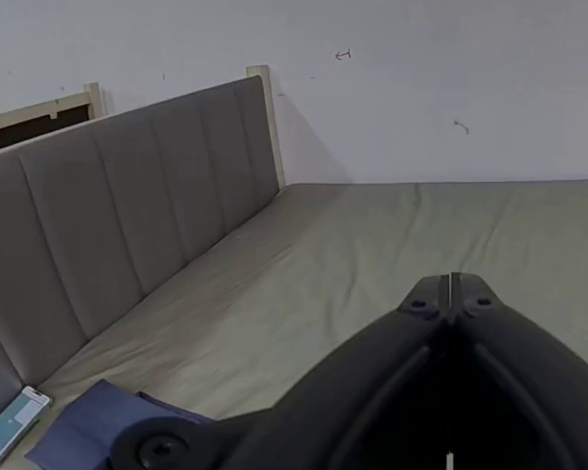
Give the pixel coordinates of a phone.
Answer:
[10, 424]

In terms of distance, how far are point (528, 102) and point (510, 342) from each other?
109.7 cm

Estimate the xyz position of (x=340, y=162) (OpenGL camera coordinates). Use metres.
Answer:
(0.139, 0.221, -1.283)

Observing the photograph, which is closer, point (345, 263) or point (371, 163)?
point (345, 263)

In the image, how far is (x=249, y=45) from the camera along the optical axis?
1.247 meters

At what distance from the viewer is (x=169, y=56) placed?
1.416m

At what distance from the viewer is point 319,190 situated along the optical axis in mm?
1279

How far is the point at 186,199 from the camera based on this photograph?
0.982 m

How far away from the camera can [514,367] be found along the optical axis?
0.071 meters

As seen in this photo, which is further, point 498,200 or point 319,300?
point 498,200

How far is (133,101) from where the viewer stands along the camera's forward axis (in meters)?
1.593

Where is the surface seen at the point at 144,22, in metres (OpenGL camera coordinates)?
(-0.601, 0.713, -1.409)

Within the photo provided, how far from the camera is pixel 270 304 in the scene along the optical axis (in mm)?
793

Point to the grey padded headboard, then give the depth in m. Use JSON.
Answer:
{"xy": [81, 226], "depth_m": 0.743}

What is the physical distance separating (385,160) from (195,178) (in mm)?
550

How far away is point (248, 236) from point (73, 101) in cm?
103.8

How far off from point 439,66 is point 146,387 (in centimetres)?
99.5

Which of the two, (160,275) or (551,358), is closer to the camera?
(551,358)

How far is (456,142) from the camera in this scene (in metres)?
1.089
